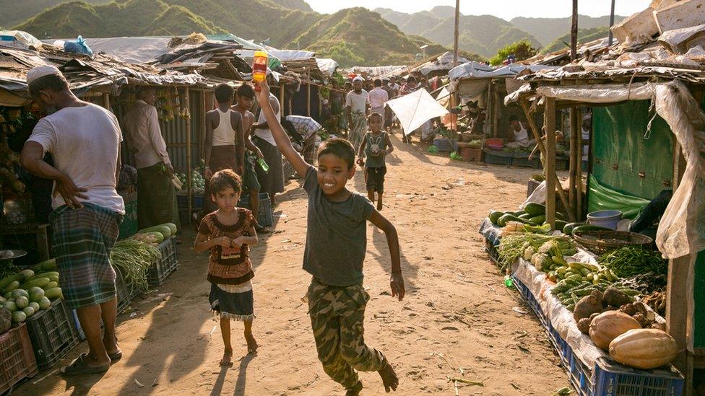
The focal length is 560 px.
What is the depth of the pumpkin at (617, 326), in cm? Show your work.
Edges: (593, 343), (632, 316)
Physical span ≈ 32.9 cm
Span in pixels = √((632 − 593)² + (343 − 316)²) = 47 px
Distance from the camera = focal length × physical span / span in pixels = 560 × 32.9 / 47 = 392.0 cm
